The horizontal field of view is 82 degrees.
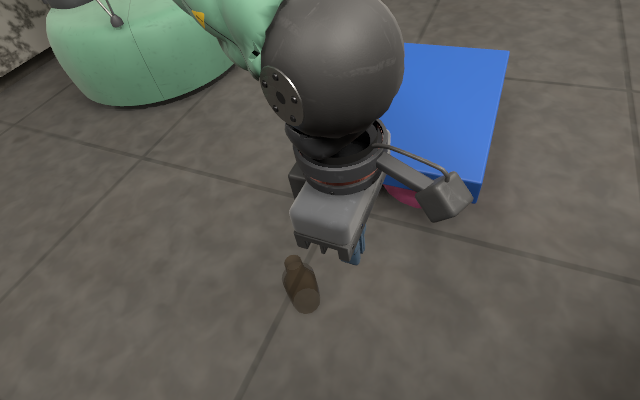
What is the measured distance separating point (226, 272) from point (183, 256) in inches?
3.82

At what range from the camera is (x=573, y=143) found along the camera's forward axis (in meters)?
0.73

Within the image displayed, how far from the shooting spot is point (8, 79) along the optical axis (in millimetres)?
1207

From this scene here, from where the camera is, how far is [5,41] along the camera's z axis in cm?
114.4

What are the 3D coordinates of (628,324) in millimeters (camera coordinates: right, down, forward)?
(422, 170, 501)

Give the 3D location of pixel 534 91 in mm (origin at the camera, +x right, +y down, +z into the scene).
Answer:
(496, -251, 846)

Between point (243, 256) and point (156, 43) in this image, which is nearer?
point (243, 256)

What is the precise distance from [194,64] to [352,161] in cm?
87.7

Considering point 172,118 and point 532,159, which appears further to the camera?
point 172,118

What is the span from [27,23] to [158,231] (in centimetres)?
100.9

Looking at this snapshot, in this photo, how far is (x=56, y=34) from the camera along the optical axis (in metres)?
0.92

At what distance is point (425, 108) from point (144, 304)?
23.35 inches

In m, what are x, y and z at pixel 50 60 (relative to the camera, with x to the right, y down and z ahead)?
(-0.963, -0.499, 1.307)

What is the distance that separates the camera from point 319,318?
0.56 m

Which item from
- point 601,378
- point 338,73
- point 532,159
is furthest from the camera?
point 532,159

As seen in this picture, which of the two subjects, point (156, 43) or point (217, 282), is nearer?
point (217, 282)

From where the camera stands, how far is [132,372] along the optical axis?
21.53 inches

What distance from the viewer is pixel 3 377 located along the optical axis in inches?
22.36

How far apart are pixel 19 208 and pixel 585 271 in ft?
3.64

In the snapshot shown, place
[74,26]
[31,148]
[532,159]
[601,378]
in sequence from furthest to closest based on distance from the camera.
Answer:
[31,148] > [74,26] > [532,159] > [601,378]

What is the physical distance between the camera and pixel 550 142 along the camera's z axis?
737 millimetres

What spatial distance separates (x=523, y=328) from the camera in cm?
51.5

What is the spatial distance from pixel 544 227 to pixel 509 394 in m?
0.28
